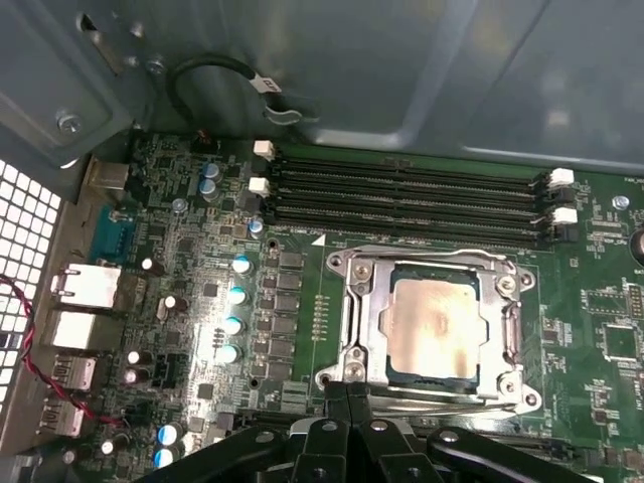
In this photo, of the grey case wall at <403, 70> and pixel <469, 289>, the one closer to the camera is the grey case wall at <403, 70>.
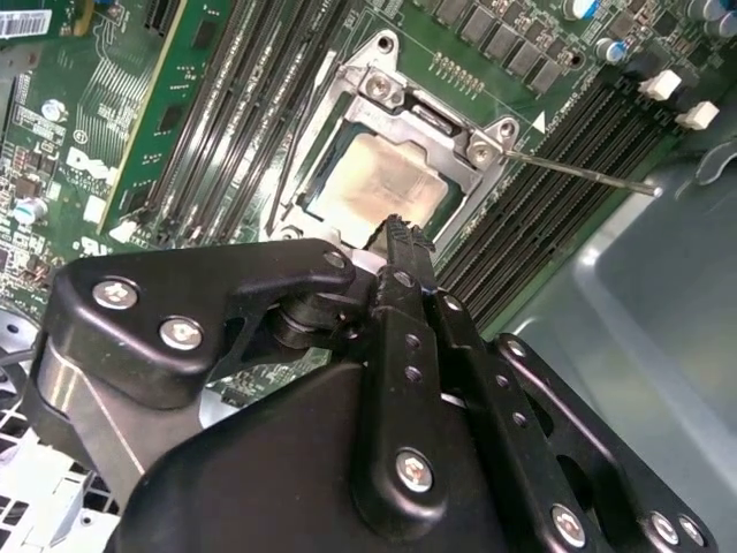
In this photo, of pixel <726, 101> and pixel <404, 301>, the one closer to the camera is pixel <404, 301>.
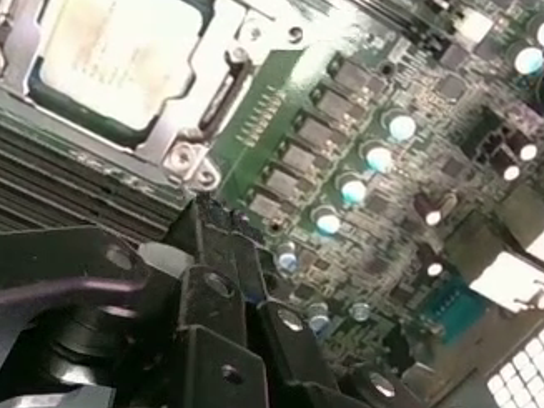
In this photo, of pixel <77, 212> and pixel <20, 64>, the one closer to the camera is pixel <20, 64>.
